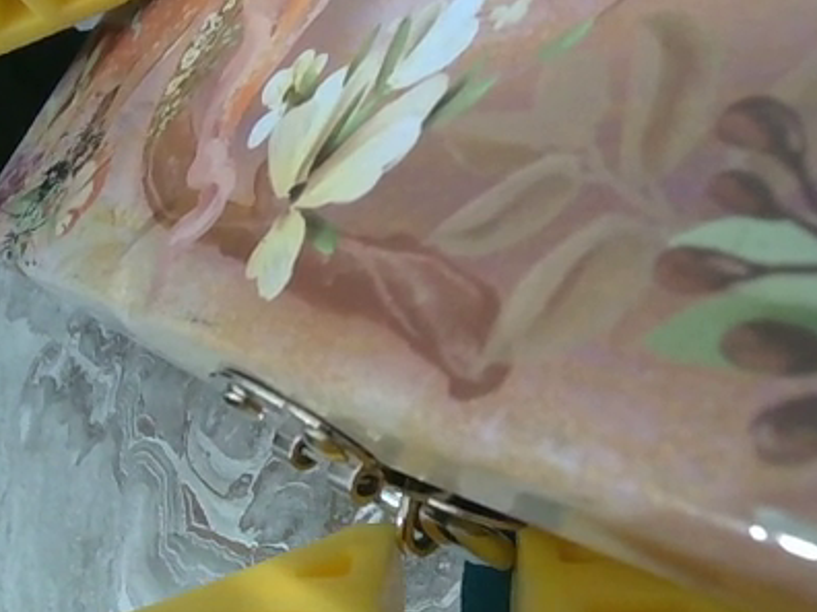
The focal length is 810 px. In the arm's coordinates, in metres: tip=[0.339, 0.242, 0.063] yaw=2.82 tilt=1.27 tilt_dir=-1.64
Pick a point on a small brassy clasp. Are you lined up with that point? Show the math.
Small brassy clasp: pixel (423, 526)
Going straight down, the gripper lands at: (451, 557)
Offset right in the image ≈ 0.007 m (measured in the arm's xy plane; from this camera angle, the point appears left of the landing spot)
Offset up in the image ≈ -0.002 m
Image right, in the arm's axes = (cos(yaw), sin(yaw)) = (cos(2.82), sin(2.82)) = (-0.949, 0.316)
Image up, in the arm's axes = (-sin(yaw), cos(yaw)) = (-0.316, -0.949)
Move = offset right × image right + offset up × image up = 0.007 × (-0.949, 0.316) + (-0.002) × (-0.316, -0.949) = (-0.006, 0.004) m
Target = tip + move = (0.339, 0.242) + (-0.006, 0.004) = (0.333, 0.246) m
Distance to move = √((-0.006)² + 0.004²) = 0.007 m
Lined up (within 0.02 m)? 0.007 < 0.02, so yes
